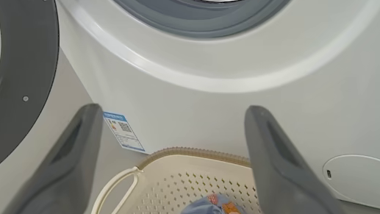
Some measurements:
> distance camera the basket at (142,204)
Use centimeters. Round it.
58 cm, roughly.
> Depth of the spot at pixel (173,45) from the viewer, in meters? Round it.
It's 0.52 m away.
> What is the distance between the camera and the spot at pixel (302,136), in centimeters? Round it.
49 cm.
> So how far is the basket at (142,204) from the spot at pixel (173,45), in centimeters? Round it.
About 25 cm, straight-line.
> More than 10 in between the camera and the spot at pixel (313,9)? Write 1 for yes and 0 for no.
1
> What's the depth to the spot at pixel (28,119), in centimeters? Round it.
It's about 53 cm away.
